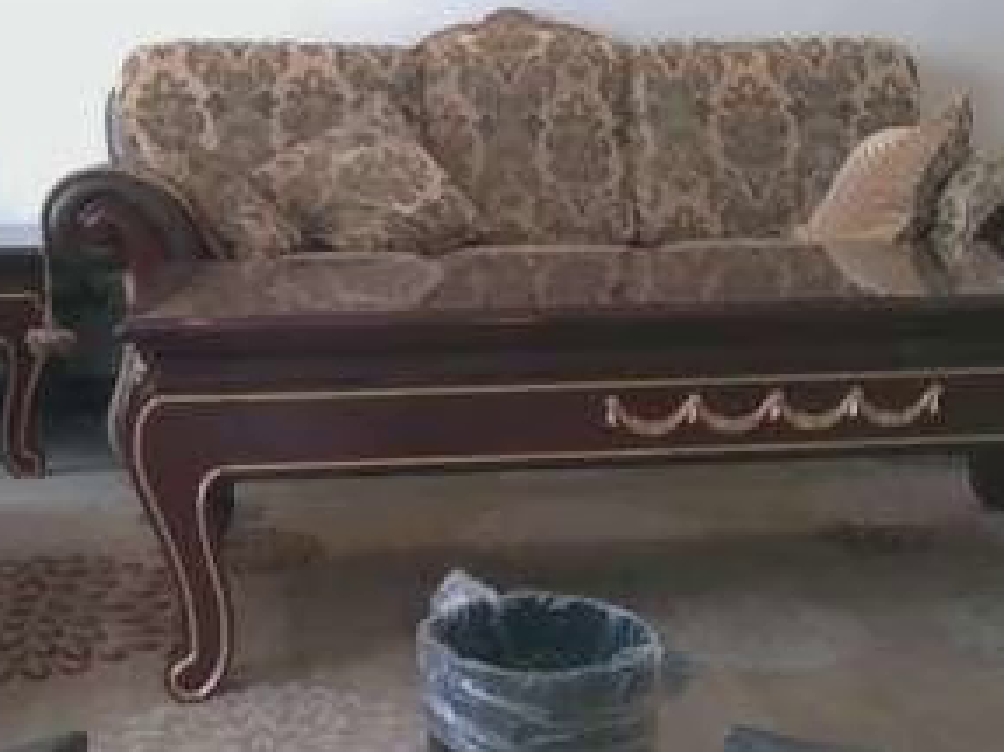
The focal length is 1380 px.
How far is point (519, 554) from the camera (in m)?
2.425
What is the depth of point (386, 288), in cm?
196.5
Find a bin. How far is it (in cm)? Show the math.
Pixel: (543, 718)
Edge pixels: (425, 722), (655, 722)
Span in the image = 655 - 425 = 230 px
Real span: about 20.9 cm
Distance from the camera = focal length * real span / span in the image = 1380 * 20.9 / 230 = 125.4 cm
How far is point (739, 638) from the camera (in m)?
2.001
